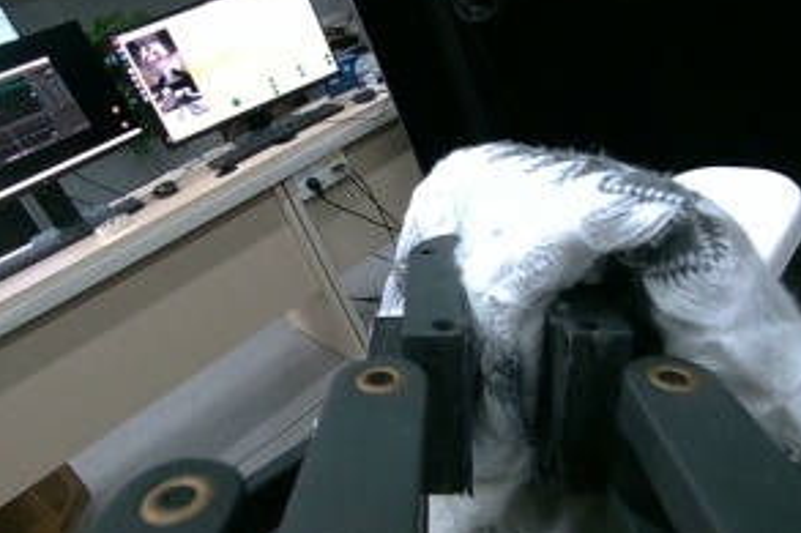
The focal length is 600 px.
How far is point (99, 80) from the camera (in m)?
1.705
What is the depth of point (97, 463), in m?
2.021
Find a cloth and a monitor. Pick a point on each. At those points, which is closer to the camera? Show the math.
Cloth: at (550, 211), depth: about 8.5 cm
Monitor: at (228, 56), depth: about 182.9 cm
Comparison: 8.5 < 182.9
Closer to the camera: cloth
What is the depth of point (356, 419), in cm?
6.3
